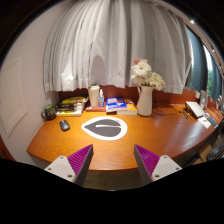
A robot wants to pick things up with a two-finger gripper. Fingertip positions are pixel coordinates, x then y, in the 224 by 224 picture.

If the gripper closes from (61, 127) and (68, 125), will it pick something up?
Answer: No

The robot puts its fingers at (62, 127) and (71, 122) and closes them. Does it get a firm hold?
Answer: No

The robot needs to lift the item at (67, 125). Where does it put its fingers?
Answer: [[59, 128], [70, 124]]

